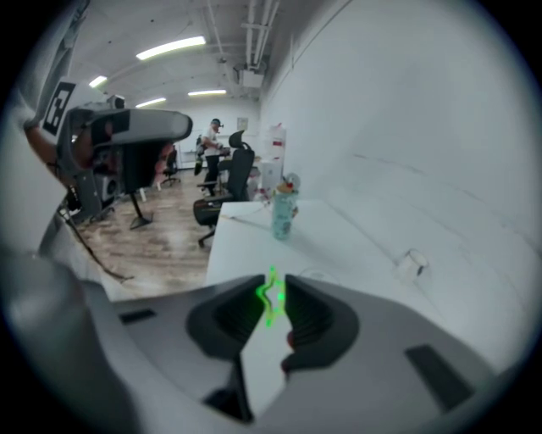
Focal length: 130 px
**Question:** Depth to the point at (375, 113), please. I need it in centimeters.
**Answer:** 36.7 centimetres, roughly.

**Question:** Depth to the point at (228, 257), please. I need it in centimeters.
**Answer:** 35.7 centimetres, roughly.

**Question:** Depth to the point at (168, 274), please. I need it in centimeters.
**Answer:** 100.3 centimetres, roughly.

